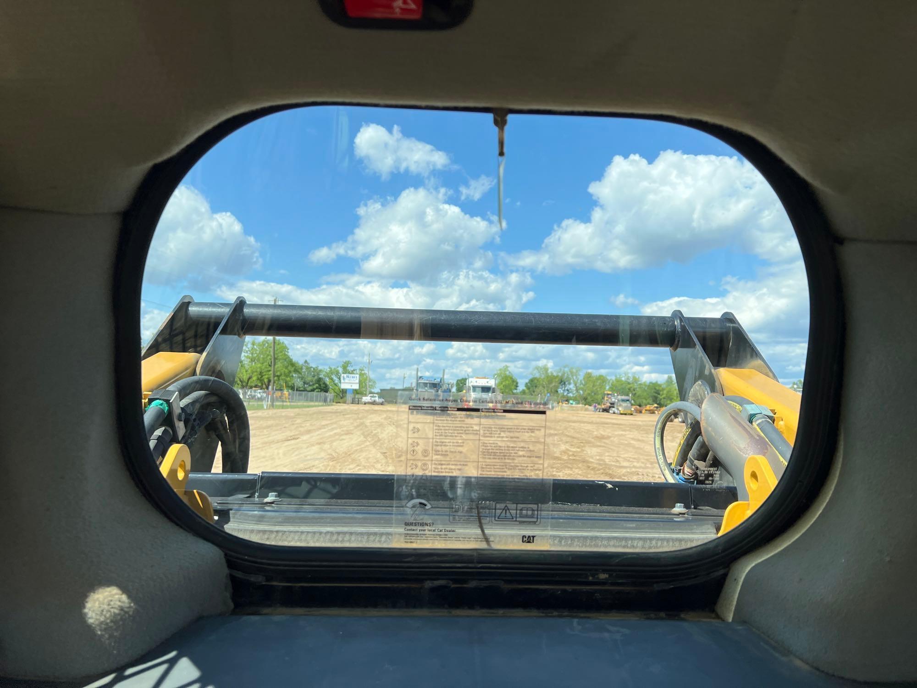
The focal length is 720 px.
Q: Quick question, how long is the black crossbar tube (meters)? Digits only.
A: 1.12
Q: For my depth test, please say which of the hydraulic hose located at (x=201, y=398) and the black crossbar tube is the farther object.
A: hydraulic hose
